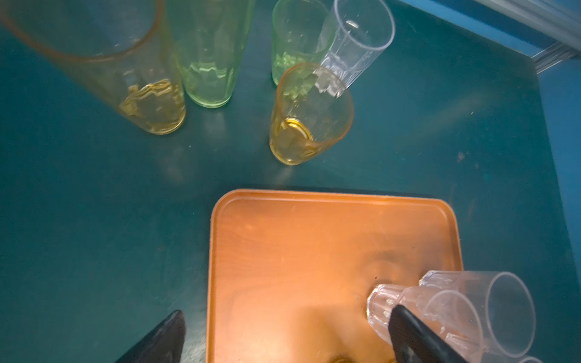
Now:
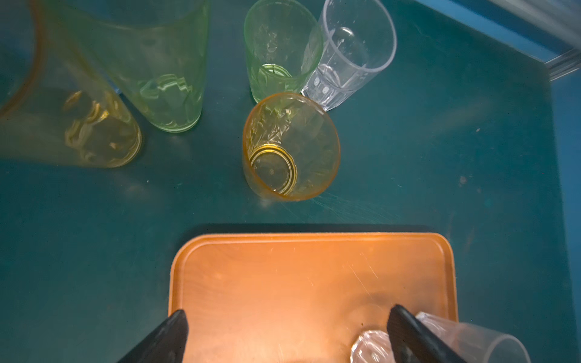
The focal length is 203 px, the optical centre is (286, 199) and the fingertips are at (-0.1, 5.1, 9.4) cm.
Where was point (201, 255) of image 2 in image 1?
[234, 208]
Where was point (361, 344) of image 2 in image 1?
[375, 295]
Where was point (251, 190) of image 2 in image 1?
[274, 157]
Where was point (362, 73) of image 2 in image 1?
[367, 52]
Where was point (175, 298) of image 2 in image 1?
[214, 242]
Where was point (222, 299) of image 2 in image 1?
[252, 247]
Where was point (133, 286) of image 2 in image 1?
[178, 231]
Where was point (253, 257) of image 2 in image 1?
[278, 213]
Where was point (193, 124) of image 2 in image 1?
[226, 101]
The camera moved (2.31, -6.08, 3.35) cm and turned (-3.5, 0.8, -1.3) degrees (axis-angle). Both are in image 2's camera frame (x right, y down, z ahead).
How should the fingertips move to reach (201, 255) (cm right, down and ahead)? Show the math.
Match in image 1: (234, 208)
Lens distortion: small, but non-square pixels can throw off triangulation
Estimated depth ≈ 21.5 cm
Right of the camera ≈ -9.0 cm
Down from the camera ≈ 5.4 cm
From the fingertips = (right, down, depth) - fingertips = (-9.0, 5.4, 21.5) - (-0.1, 5.1, 9.4) = (-8.9, 0.3, 12.1) cm
Would the fingertips close on that exact spot? no
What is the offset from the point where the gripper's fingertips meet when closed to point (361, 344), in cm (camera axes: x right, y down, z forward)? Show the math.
Match in image 1: (375, 295)
Lens distortion: small
Corrected for the turn = (375, 295) rotated by (3.5, -0.8, 1.3) degrees = (367, 282)
Disparity in y = 282 - 344 = -62 px
Pixels from centre = 282 - 199 = 83 px
Depth = (focal length × move down - pixels from centre × move ahead) / disparity = (203 × (-6.08) - 83 × 3.35) / (-62) = (-1234.24 - 278.05) / (-62) = -1512.29 / (-62) = 24.4 cm
Right of the camera ≈ 9.0 cm
Down from the camera ≈ 16.2 cm
From the fingertips = (right, down, depth) - fingertips = (9.0, 16.2, 24.4) - (-0.1, 5.1, 9.4) = (9.1, 11.1, 15.0) cm
Would the fingertips close on that exact spot? no
